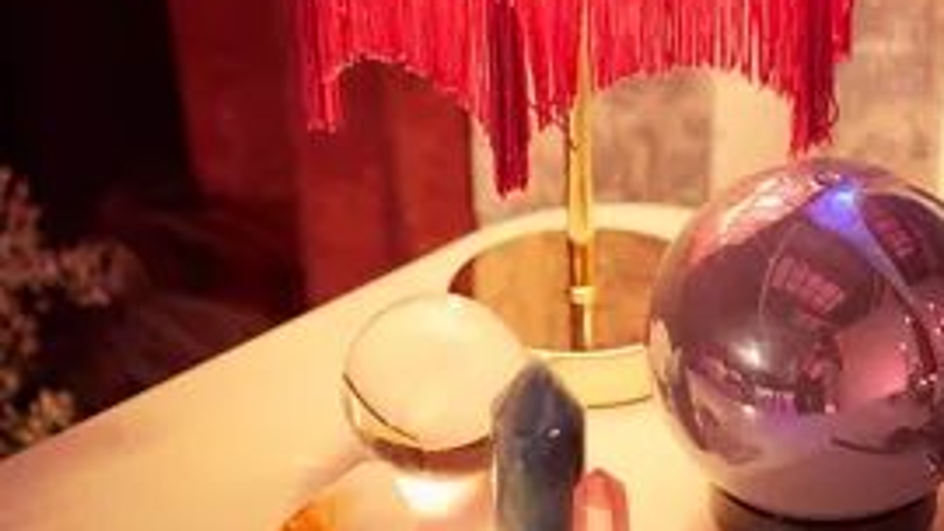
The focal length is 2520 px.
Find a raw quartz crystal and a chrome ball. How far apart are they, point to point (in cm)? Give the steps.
Raw quartz crystal: at (536, 466), depth ≈ 106.2 cm
Chrome ball: at (826, 340), depth ≈ 101.5 cm
Difference in the image plane ≈ 13.1 cm
Depth difference = 106.2 − 101.5 = 4.7 cm
Distance = √(difference in the image plane² + depth difference²) = √(13.1² + 4.7²) = 13.9 cm
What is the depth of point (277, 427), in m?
1.192
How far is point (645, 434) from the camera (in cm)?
119.2
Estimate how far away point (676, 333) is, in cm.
105.4
